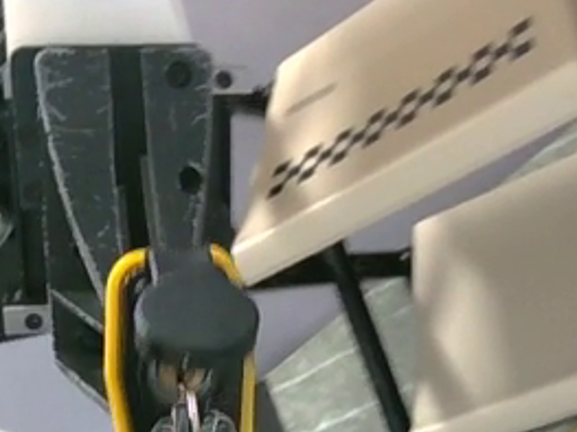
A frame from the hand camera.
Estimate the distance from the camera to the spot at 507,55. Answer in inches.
19.3 inches.
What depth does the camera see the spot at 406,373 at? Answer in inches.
That's 27.5 inches.
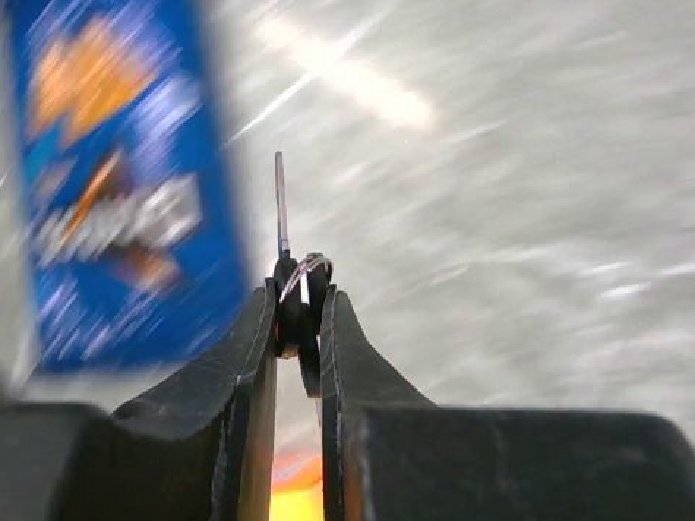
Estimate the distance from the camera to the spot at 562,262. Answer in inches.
12.9 inches.
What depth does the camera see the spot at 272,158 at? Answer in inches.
That's 14.9 inches.
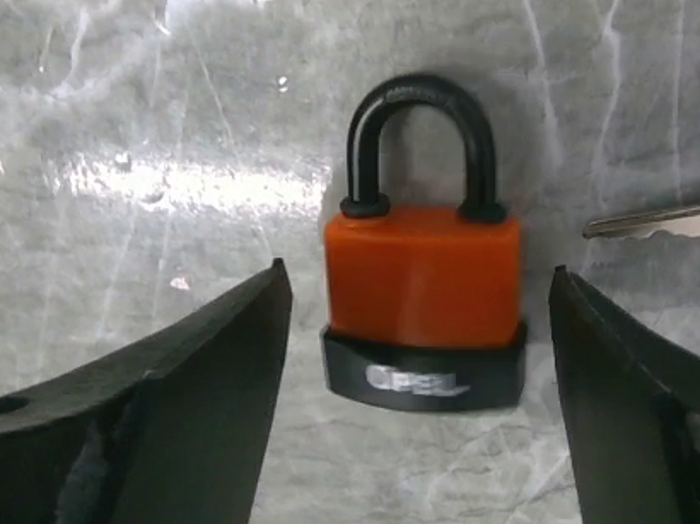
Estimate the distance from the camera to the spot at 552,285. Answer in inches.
6.0 inches.
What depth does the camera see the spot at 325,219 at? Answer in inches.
That's 6.4 inches.
